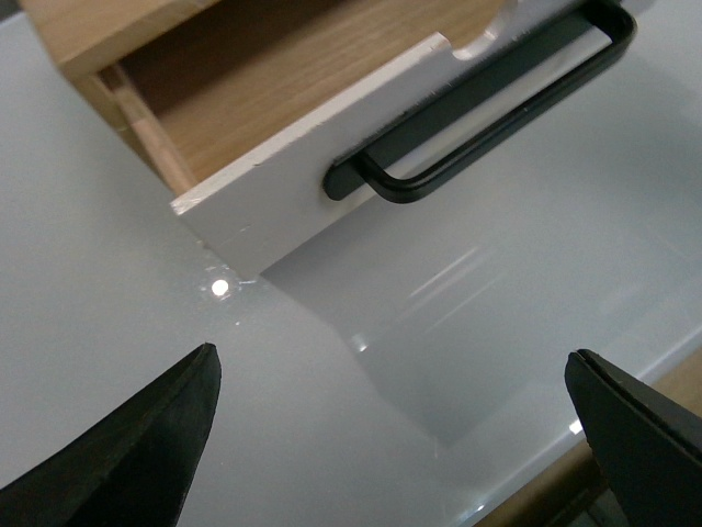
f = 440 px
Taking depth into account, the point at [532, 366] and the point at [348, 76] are 10 inches apart.
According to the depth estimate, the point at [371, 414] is 13 inches from the camera.
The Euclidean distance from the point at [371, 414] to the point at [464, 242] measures 6 inches.
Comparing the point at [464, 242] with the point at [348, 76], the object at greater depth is the point at [464, 242].
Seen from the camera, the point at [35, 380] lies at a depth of 14 inches.
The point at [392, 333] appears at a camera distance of 14 inches.
